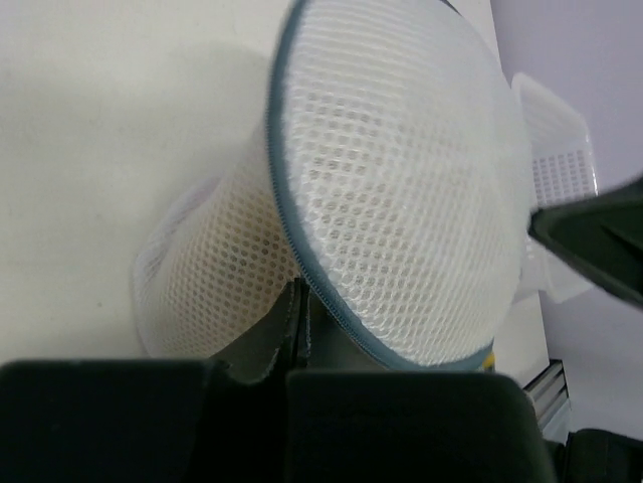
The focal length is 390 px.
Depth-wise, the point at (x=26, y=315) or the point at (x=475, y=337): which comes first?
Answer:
Of the point at (x=26, y=315) and the point at (x=475, y=337), nearest the camera position is the point at (x=475, y=337).
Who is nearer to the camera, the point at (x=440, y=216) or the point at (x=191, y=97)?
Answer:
Measured from the camera, the closer of the point at (x=440, y=216) and the point at (x=191, y=97) is the point at (x=440, y=216).
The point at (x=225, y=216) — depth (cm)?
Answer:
From the lens, the point at (x=225, y=216) is about 14.9 cm away.
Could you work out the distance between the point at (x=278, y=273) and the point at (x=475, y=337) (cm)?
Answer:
The 3D distance between the point at (x=278, y=273) and the point at (x=475, y=337) comes to 7.9 cm.
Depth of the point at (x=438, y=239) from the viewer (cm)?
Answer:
The distance between the lens and the point at (x=438, y=239) is 13.3 cm.
